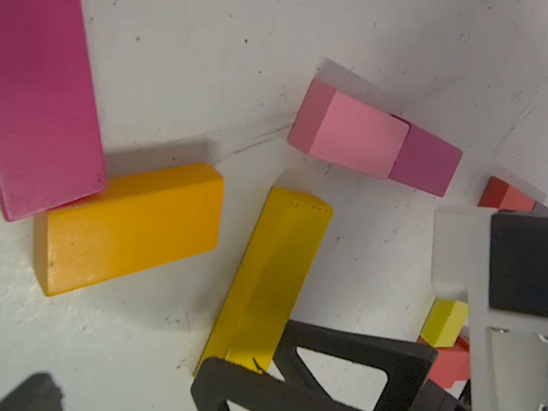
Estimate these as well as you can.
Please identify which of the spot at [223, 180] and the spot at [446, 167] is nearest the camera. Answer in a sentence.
Of the spot at [446, 167] and the spot at [223, 180], the one nearer the lens is the spot at [223, 180].
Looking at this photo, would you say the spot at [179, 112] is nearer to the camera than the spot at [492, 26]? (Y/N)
Y.
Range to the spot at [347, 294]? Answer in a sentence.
The distance from the camera to the spot at [347, 294] is 12.2 in.
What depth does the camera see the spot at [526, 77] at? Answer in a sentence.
The distance between the lens and the spot at [526, 77] is 13.3 in.
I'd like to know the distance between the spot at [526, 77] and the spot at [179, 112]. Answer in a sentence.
A straight line from the spot at [526, 77] to the spot at [179, 112] would be 10.2 in long.
